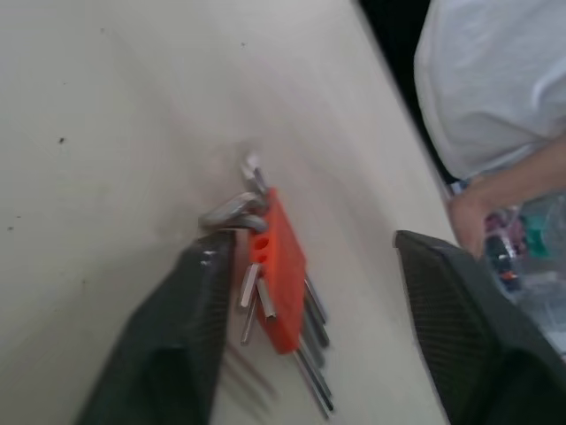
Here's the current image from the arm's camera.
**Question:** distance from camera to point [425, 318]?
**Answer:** about 8.1cm

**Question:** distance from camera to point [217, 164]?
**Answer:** about 11.5cm

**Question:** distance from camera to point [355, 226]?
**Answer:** about 19.3cm

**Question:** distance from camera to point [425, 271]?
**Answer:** about 8.2cm

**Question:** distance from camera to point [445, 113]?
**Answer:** about 57.7cm

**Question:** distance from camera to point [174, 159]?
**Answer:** about 10.2cm

